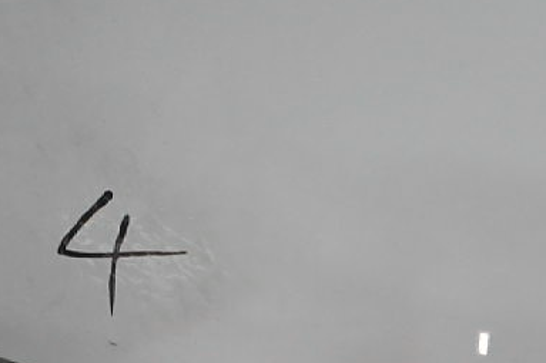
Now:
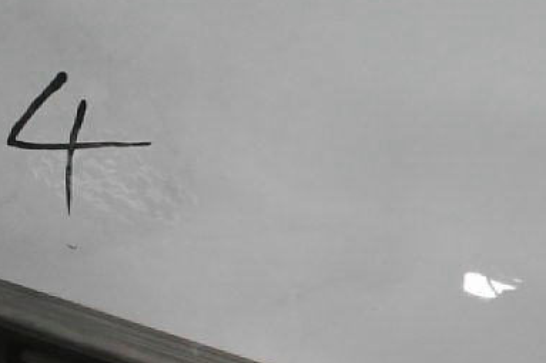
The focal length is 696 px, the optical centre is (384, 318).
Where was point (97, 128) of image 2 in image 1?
[139, 239]
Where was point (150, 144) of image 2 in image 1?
[186, 252]
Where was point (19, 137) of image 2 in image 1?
[68, 247]
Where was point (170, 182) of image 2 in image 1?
[202, 286]
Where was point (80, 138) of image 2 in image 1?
[123, 248]
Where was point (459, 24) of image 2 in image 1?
[458, 148]
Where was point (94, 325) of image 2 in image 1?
out of view
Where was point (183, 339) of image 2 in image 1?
out of view
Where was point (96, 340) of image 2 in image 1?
out of view
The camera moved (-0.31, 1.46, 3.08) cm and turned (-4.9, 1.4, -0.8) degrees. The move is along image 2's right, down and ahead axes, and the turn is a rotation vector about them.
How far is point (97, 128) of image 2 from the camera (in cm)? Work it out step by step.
Match in image 1: (139, 239)
Lens distortion: small
Without the rotation = (139, 239) rotated by (4.9, -1.4, 0.8) degrees = (118, 173)
Parallax in y = 173 − 128 = 45 px
Pixels from centre = 173 − 318 = -145 px
Depth = (focal length × move down − pixels from centre × move ahead) ÷ parallax = (696 × 1.46 − (-145) × 3.08) ÷ 45 = (1016.16 − (-446.6)) ÷ 45 = 1462.76 ÷ 45 = 32.5 cm
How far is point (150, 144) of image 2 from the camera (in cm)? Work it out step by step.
Match in image 1: (186, 252)
Lens distortion: small
Without the rotation = (186, 252) rotated by (4.9, -1.4, 0.8) degrees = (166, 188)
Parallax in y = 188 − 144 = 44 px
Pixels from centre = 188 − 318 = -130 px
Depth = (focal length × move down − pixels from centre × move ahead) ÷ parallax = (696 × 1.46 − (-130) × 3.08) ÷ 44 = (1016.16 − (-400.4)) ÷ 44 = 1416.56 ÷ 44 = 32.2 cm
